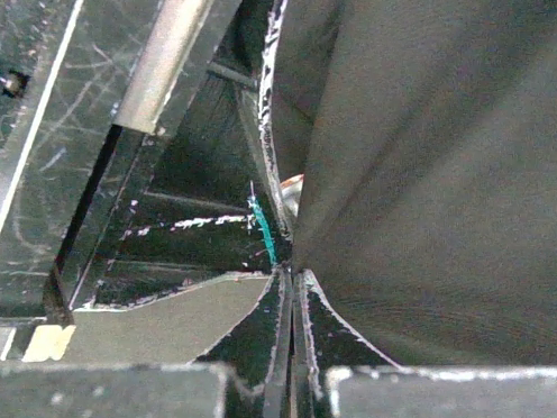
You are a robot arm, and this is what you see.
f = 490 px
Q1. What distance is the spot at pixel <235, 210> from the camera at? Give it in meters. Round it.
A1. 0.14 metres.

Q2. Judge whether the spot at pixel <156, 155> lies more than 0.065 metres away from the camera.
A2. Yes.

Q3. What's the range from the camera to the spot at pixel <450, 281>? Give it in meters. Round it.
A3. 0.17 metres.

Q4. Tell me the distance from the viewpoint to the spot at pixel <149, 157>. Give it in meters. Round it.
A4. 0.10 metres.

